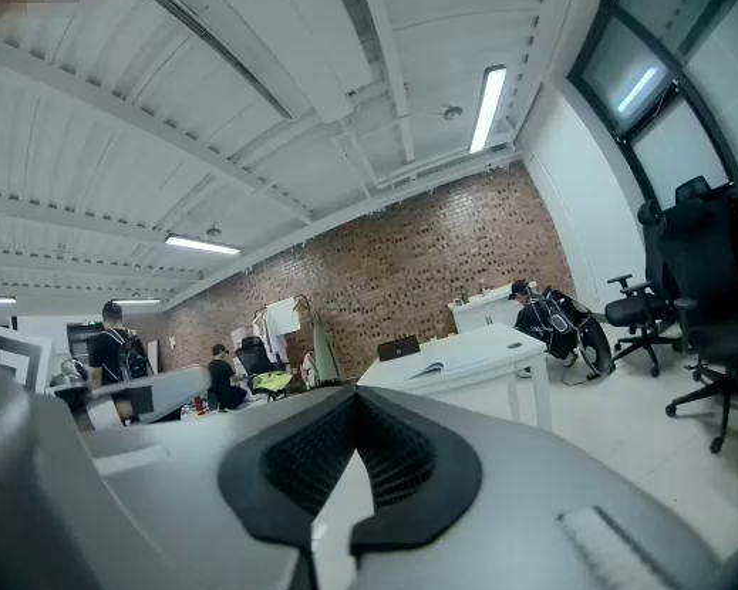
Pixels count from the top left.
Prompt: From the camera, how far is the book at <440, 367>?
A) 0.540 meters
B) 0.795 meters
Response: B) 0.795 meters

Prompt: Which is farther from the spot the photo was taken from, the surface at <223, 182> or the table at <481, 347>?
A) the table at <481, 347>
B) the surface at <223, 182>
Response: B) the surface at <223, 182>

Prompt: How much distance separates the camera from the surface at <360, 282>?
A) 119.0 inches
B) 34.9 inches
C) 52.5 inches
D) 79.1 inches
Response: A) 119.0 inches

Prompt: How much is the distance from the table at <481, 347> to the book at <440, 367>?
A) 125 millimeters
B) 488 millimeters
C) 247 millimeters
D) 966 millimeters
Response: C) 247 millimeters

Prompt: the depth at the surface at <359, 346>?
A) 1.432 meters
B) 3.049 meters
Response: B) 3.049 meters

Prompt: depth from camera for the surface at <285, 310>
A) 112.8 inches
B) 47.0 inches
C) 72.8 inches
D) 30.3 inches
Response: A) 112.8 inches

